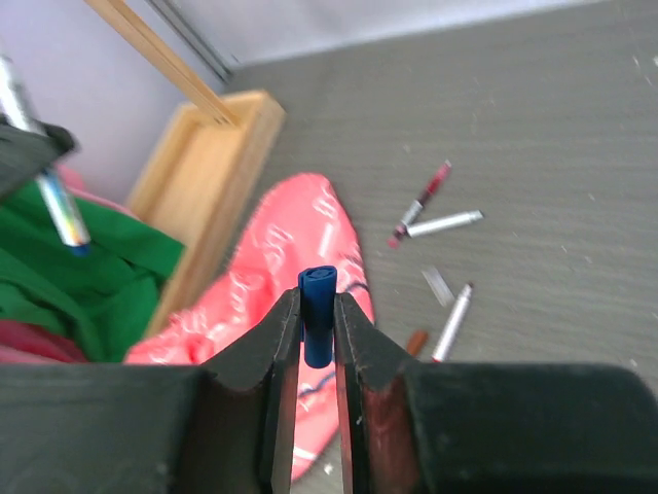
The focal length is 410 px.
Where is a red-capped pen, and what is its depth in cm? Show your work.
Location: (442, 174)
Edges: (390, 245), (449, 162)
Span in the image = √((449 − 390)² + (245 − 162)²) = 102 px
Actual span ≈ 11.9 cm
Distance = focal length × actual span ÷ span in the image = 410 × 11.9 ÷ 102 = 47.8 cm
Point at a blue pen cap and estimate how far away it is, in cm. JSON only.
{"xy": [316, 280], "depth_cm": 13.7}
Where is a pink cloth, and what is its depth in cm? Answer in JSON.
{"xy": [300, 228], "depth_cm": 48.9}
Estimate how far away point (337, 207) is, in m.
0.499
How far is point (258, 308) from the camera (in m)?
0.442
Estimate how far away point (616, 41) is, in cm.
43.2
